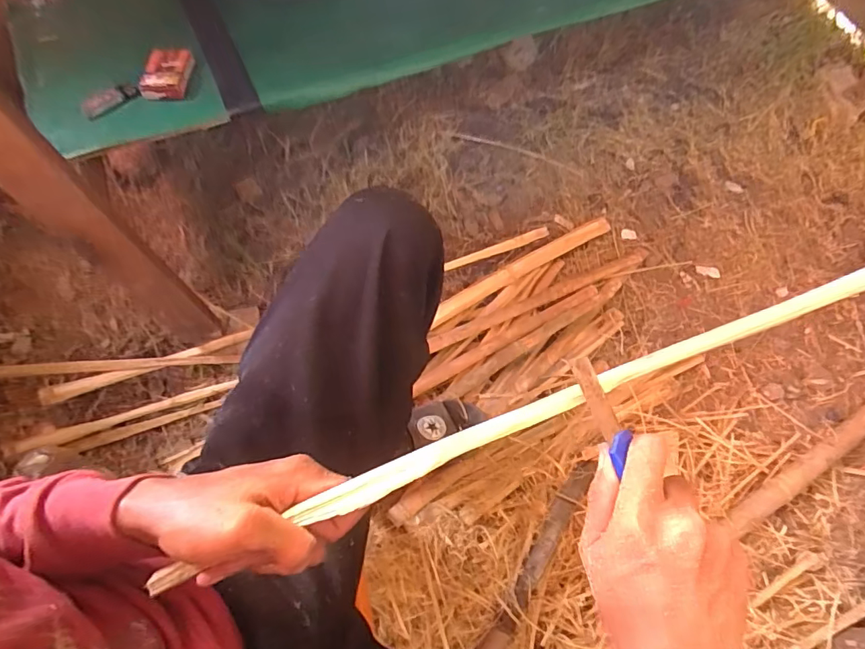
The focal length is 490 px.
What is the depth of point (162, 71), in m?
0.657
